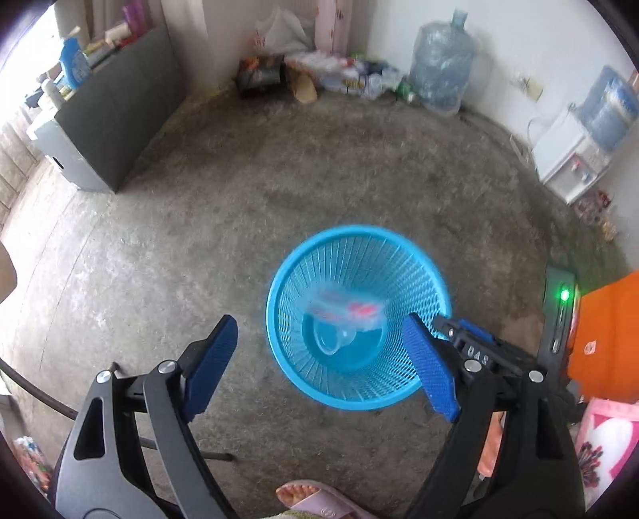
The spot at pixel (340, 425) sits 0.453 m from the camera.
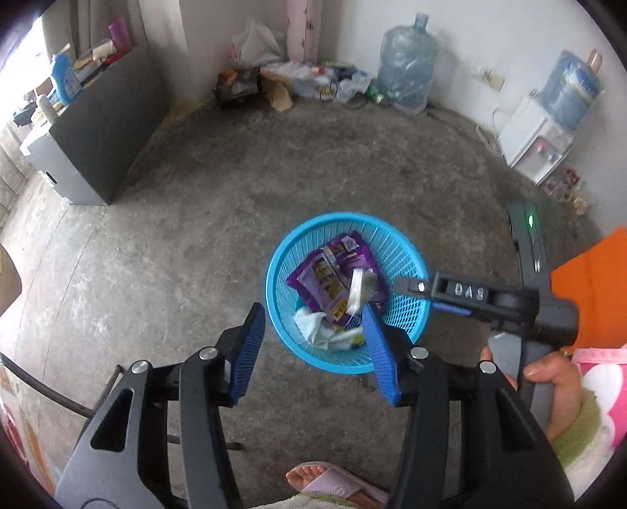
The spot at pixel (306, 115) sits 0.897 m from the camera.
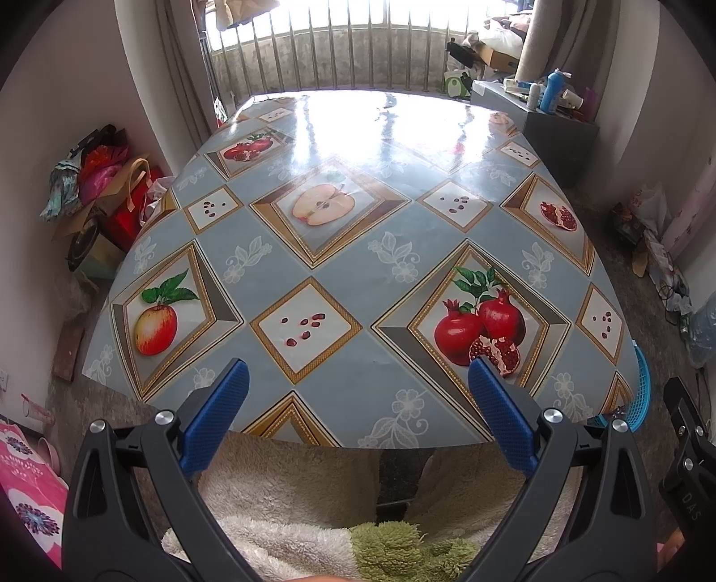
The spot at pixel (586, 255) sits 0.245 m from the camera.
